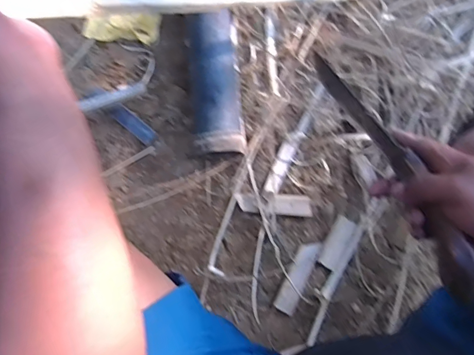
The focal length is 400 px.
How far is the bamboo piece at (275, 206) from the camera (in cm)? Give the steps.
Edges: (237, 202), (313, 206)
Actual size: about 14.7 cm
Size in pixels = sqrt((313 - 237)^2 + (206 - 202)^2) = 76 px
Distance from the camera = focal length * actual size / size in pixels = 400 * 14.7 / 76 = 77.4 cm
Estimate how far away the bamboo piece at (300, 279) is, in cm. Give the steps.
Edges: (313, 243), (281, 313)
Actual size: about 14.1 cm
Size in pixels = sqrt((313 - 281)^2 + (313 - 243)^2) = 77 px
Distance from the camera = focal length * actual size / size in pixels = 400 * 14.1 / 77 = 73.2 cm
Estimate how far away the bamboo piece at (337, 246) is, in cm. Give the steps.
Edges: (348, 219), (324, 267)
Actual size: about 10.3 cm
Size in pixels = sqrt((348 - 324)^2 + (267 - 219)^2) = 54 px
Distance from the camera = focal length * actual size / size in pixels = 400 * 10.3 / 54 = 76.3 cm
